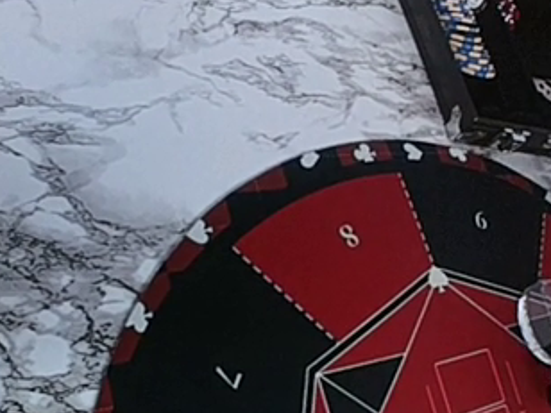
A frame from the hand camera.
1. Camera distance of the spot at pixel column 22, row 278?
It's 0.281 meters away.
2. In this image, is the spot at pixel column 244, row 369 over 0.63 meters away from the camera? Write 1 for yes and 0 for no.
0
3. Depth estimate for the spot at pixel column 457, row 224, please.
It's roughly 0.399 meters from the lens.
4. Quick one: depth of the spot at pixel column 181, row 31?
Its depth is about 0.395 meters.
5. I want the depth gap: how far behind the spot at pixel column 34, row 394 is the spot at pixel column 149, row 285?
0.044 meters more distance.
